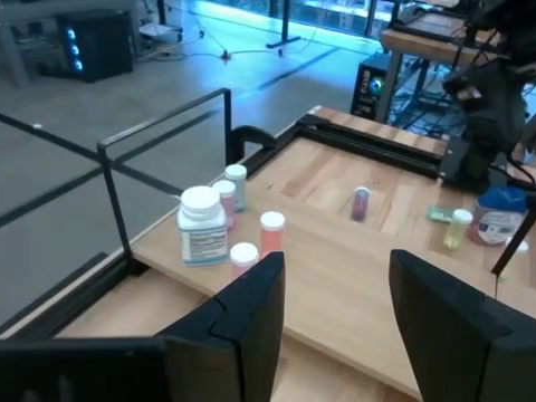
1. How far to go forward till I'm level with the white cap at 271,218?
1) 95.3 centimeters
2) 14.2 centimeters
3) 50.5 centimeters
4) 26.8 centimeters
4
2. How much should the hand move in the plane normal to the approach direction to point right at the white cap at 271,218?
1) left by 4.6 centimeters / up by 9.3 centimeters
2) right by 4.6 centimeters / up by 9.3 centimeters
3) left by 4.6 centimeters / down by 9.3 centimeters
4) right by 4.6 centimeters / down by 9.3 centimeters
3
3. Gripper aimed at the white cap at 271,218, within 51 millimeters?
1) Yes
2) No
2
